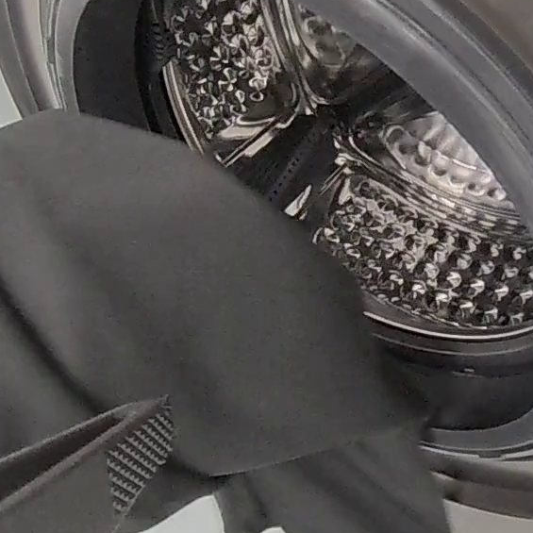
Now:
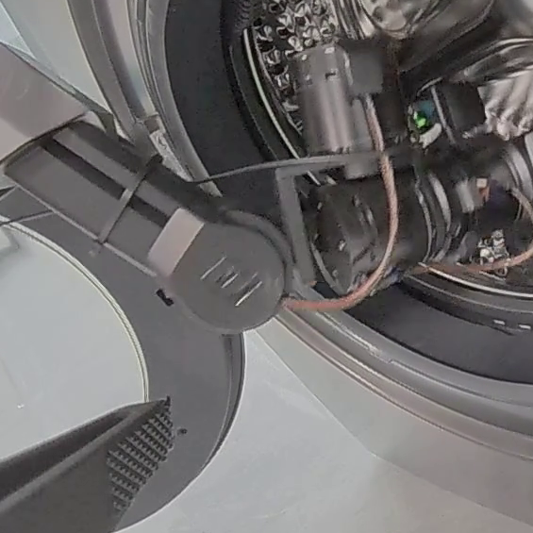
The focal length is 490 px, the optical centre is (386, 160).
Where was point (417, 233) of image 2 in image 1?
moved
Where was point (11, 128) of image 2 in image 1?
moved
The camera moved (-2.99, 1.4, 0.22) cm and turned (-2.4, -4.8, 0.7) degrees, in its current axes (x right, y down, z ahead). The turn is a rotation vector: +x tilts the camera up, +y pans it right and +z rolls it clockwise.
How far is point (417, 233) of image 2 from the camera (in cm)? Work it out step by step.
In image 1: it moved, so can't triangulate
Depth by eye ≈ 23.3 cm
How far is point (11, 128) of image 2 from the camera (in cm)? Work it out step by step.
In image 1: it moved, so can't triangulate
Depth by eye ≈ 17.9 cm
